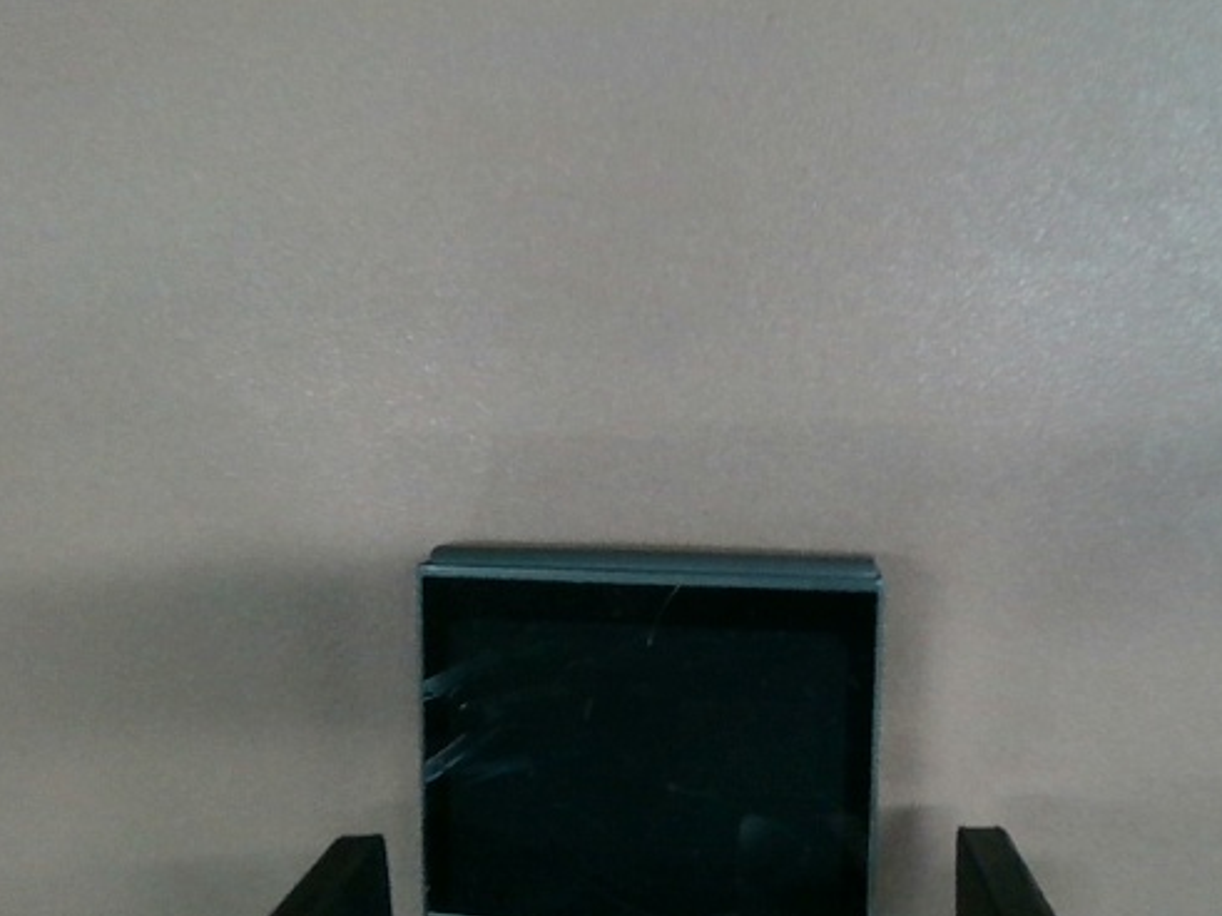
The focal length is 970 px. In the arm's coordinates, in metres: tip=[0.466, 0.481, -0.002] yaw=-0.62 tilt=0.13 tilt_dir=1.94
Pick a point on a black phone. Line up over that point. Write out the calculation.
Black phone: at (645, 807)
Where the gripper would land: (673, 849)
Offset right in the image ≈ -0.001 m
Offset up in the image ≈ 0.013 m
Image right, in the arm's axes = (cos(yaw), sin(yaw)) = (cos(-0.62), sin(-0.62)) = (0.814, -0.581)
Image up, in the arm's axes = (-sin(yaw), cos(yaw)) = (0.581, 0.814)
Move = offset right × image right + offset up × image up = -0.001 × (0.814, -0.581) + 0.013 × (0.581, 0.814) = (0.007, 0.011) m
Goal = tip + move = (0.466, 0.481) + (0.007, 0.011) = (0.473, 0.492) m
Distance to move = √(0.007² + 0.011²) = 0.013 m
Lined up already (within 0.02 m)? 0.013 < 0.02, so yes
